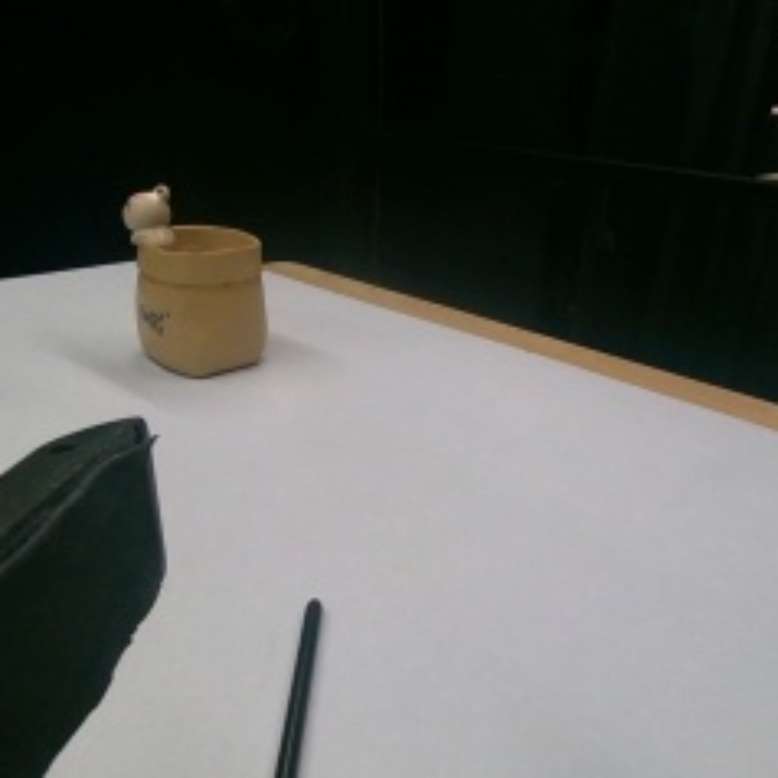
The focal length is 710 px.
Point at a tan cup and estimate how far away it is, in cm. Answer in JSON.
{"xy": [204, 315], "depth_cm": 41.6}
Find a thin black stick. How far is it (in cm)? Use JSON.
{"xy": [289, 750], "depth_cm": 19.1}
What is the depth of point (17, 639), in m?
0.061
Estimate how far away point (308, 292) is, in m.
0.620
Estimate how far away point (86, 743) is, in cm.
19.1
